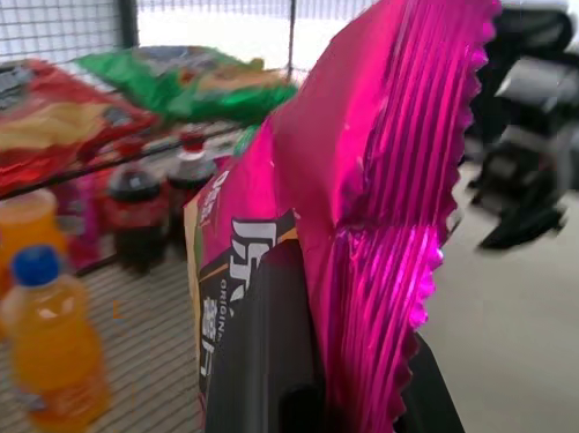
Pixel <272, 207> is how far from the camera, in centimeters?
It's roughly 11.3 centimetres from the lens.
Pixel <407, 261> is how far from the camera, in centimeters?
It's roughly 6.3 centimetres from the lens.
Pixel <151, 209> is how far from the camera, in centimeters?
It's roughly 47.3 centimetres from the lens.
